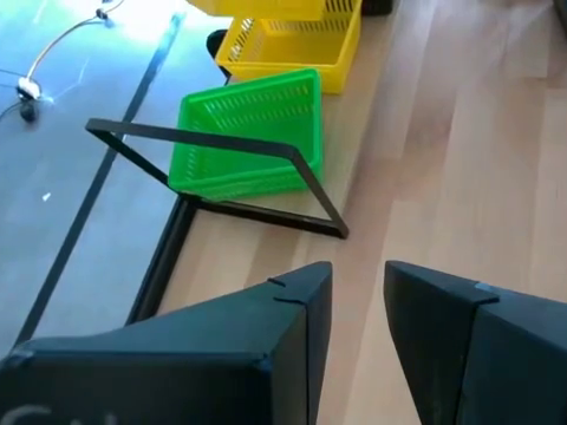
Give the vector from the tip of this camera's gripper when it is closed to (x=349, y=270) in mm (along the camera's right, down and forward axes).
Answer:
(49, 42, 296)

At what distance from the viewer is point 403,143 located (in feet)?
1.464

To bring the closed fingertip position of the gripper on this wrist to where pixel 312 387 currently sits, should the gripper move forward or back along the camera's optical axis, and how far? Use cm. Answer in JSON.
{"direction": "back", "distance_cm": 3.6}

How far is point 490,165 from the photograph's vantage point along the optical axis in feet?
1.293

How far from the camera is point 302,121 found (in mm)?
434

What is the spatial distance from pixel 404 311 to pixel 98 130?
0.332 metres

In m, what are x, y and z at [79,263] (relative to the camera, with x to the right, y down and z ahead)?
(-0.872, 0.222, 1.738)

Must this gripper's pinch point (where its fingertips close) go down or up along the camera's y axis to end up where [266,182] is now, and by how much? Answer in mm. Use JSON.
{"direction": "up", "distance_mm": 49}

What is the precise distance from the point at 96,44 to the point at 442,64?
268.1 centimetres

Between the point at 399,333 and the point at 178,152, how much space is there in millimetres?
354

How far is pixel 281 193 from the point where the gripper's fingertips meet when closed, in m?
0.301

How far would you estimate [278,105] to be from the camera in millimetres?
429

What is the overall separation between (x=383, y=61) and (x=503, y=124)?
0.513ft

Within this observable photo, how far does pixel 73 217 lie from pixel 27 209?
1.099ft

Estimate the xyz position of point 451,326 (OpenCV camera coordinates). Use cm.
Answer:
(3.0, 2.0, 6.5)

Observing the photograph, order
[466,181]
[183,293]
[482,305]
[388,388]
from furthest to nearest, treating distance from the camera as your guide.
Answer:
1. [183,293]
2. [466,181]
3. [388,388]
4. [482,305]

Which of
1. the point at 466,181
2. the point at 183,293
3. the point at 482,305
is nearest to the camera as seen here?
the point at 482,305

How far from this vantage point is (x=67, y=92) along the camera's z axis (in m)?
2.433

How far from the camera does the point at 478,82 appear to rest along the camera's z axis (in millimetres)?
445

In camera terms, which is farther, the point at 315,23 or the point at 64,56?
the point at 64,56

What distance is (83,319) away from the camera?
1583 mm

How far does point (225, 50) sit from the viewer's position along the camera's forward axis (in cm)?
46.0

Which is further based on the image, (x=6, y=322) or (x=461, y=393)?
(x=6, y=322)

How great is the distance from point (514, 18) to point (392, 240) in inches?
13.44

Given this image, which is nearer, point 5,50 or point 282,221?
point 282,221

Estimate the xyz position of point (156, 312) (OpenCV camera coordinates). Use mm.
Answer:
(-148, 118, 466)

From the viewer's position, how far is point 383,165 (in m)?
0.443
